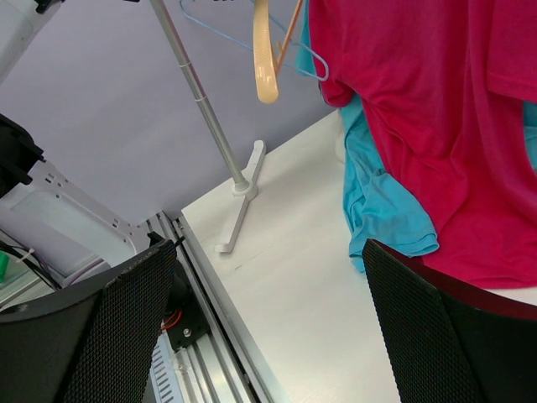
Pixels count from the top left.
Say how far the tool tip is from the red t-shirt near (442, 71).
436 mm
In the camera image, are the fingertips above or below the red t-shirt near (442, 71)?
below
